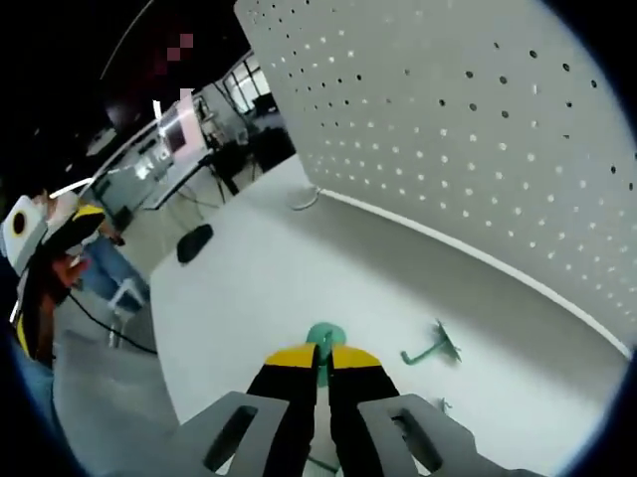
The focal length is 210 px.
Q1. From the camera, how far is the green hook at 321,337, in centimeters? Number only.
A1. 12.0

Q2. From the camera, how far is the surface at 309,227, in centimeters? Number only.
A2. 30.7

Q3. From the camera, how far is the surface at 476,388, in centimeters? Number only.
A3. 10.6

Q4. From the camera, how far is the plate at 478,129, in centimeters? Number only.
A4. 10.7

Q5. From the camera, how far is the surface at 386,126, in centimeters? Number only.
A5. 17.3

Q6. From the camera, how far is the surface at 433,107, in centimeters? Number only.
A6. 12.3

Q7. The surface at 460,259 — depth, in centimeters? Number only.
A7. 19.2

